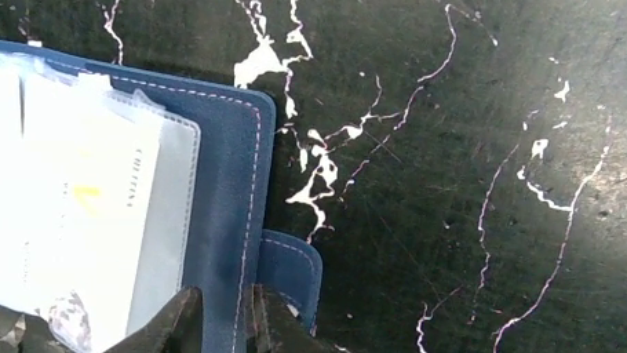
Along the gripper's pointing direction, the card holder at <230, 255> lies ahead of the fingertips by 18 mm.
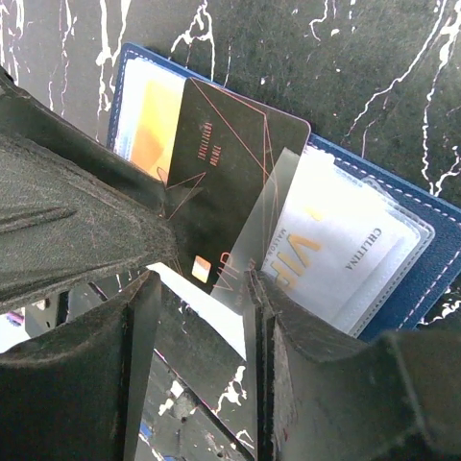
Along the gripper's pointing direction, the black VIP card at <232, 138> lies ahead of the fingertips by 36 mm.
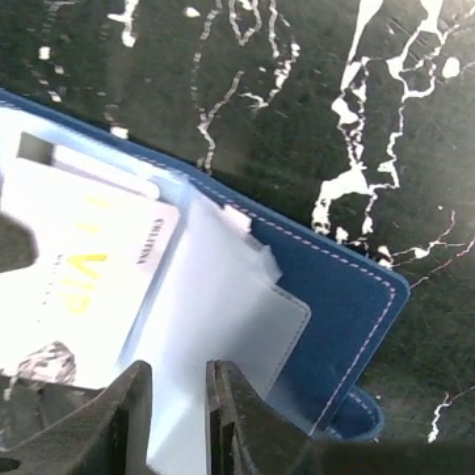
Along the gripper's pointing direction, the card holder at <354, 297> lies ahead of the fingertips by 27 mm.
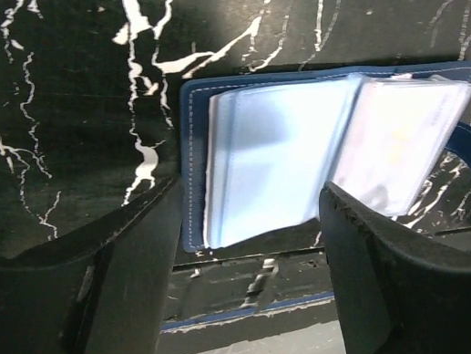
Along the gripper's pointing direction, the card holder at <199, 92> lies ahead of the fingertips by 25 mm.
